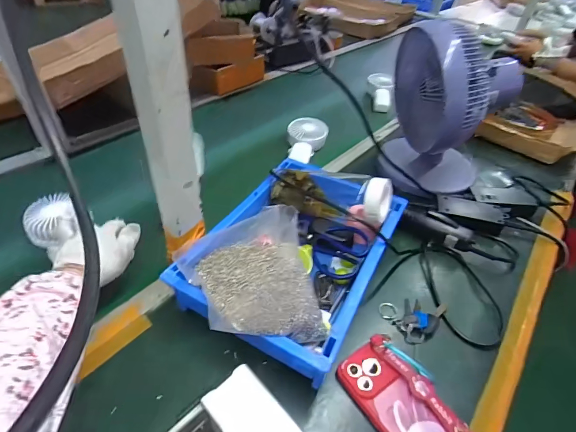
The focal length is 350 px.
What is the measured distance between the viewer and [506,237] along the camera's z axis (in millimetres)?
589

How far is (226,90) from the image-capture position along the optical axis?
954mm

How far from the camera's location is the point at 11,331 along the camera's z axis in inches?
11.44

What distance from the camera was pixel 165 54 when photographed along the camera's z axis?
30.0cm

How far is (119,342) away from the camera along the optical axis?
419 mm

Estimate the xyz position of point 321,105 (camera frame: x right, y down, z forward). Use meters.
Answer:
(0.093, -0.306, 0.960)

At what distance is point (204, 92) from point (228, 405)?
816 millimetres

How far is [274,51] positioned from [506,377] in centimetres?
104.4

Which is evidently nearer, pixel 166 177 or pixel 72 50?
pixel 166 177

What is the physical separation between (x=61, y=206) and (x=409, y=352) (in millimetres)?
550

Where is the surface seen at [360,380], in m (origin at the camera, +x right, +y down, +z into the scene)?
(0.085, 0.192, 0.402)

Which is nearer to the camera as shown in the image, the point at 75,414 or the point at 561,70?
the point at 75,414

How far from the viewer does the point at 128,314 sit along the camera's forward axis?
1.473 ft

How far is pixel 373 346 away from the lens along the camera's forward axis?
16.77 inches

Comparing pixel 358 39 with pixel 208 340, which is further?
pixel 358 39

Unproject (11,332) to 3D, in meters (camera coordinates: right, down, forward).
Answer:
(-0.232, 0.098, 0.289)

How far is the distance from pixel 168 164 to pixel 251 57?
2.244ft

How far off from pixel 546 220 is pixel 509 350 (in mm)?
329

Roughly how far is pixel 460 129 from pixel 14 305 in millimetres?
621

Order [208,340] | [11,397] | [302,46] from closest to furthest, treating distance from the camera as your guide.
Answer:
[11,397] → [208,340] → [302,46]

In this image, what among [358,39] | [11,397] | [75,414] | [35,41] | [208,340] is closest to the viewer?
[11,397]

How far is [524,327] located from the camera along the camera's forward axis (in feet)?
1.54

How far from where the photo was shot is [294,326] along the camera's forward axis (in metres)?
0.36
